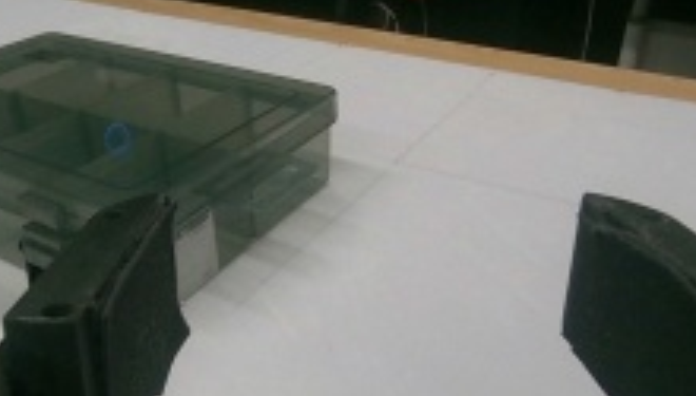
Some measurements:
Operator: Which has the larger distance to the camera, point 612,87 or the box at 83,137?
Robot: point 612,87
Operator: Which has the larger distance to the camera, point 539,251 or point 1,4?
Robot: point 1,4
Operator: Which has the larger distance to the camera, point 77,87 or point 400,388?
Robot: point 77,87
Operator: Which has the larger distance to the camera, point 248,137 or point 552,381?
Robot: point 248,137
Operator: If you measured straight from point 400,388 to the box at 83,137 with a ruler, what would you get?
Robot: ~7.4 inches
